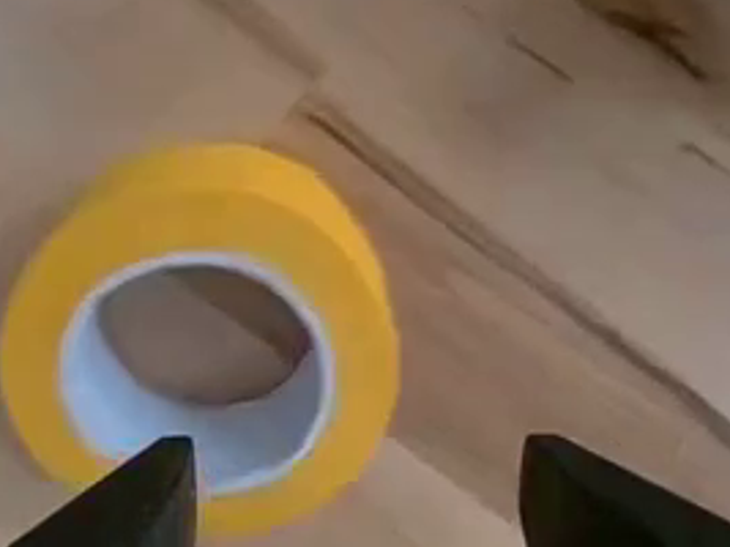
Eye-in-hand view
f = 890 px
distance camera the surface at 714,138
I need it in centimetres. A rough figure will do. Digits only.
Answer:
15
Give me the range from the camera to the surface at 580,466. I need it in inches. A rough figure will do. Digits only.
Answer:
4
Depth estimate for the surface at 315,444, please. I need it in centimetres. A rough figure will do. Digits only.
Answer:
14
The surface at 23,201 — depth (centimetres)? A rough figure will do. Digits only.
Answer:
15
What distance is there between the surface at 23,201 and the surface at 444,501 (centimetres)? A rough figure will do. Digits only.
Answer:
10
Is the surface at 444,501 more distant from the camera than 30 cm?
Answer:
Nope
